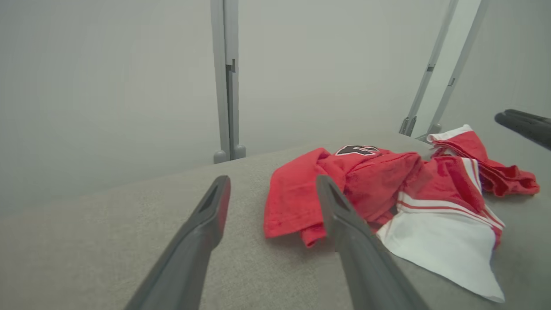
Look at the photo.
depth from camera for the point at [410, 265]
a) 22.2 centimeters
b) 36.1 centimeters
a
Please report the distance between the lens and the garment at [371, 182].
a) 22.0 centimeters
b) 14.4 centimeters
a
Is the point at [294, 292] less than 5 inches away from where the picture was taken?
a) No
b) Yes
a
